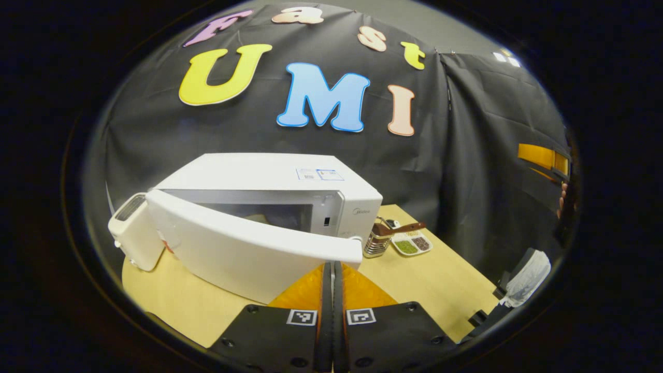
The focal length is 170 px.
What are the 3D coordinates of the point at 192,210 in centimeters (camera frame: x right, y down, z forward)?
(-16.1, 2.7, 14.2)

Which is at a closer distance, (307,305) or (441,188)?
(307,305)

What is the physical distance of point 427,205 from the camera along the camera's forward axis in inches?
33.77

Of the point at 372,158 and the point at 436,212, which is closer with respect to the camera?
the point at 372,158

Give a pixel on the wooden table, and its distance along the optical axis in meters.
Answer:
(441, 290), 0.316 meters

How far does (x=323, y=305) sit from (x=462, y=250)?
109.3 centimetres

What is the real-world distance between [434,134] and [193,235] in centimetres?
108.6

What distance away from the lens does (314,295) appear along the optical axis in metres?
0.09

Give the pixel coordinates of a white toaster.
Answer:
[135, 230]

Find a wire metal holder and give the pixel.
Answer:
(377, 243)

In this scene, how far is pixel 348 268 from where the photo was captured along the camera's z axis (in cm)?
12.5

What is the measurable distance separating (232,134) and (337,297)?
23.92 inches

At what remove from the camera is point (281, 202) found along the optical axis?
25.8cm

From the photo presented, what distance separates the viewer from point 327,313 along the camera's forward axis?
66mm

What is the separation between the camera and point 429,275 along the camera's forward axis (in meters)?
0.38

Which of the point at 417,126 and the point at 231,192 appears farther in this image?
the point at 417,126

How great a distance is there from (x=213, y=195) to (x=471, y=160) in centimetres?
109.9

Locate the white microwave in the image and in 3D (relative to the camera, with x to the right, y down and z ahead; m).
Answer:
[269, 181], at (-0.106, -0.016, 0.271)

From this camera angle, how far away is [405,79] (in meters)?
0.63

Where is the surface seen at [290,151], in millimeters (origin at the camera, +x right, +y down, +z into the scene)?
(-154, -165, 599)

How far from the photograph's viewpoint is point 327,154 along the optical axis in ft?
2.16
